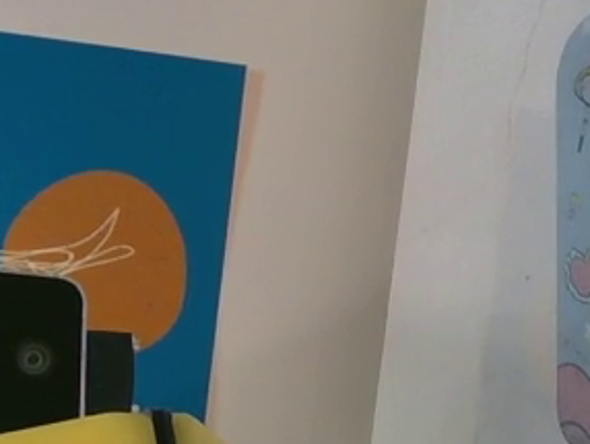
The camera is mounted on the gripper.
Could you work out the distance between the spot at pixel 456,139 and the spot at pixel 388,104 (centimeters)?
18.7 centimeters
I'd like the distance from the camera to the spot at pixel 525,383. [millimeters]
416 millimeters
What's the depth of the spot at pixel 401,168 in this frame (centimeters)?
73.4 centimeters
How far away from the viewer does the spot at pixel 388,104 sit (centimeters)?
73.4 centimeters
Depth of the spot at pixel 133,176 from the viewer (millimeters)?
696 millimeters
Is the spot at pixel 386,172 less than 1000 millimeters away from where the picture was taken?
Yes
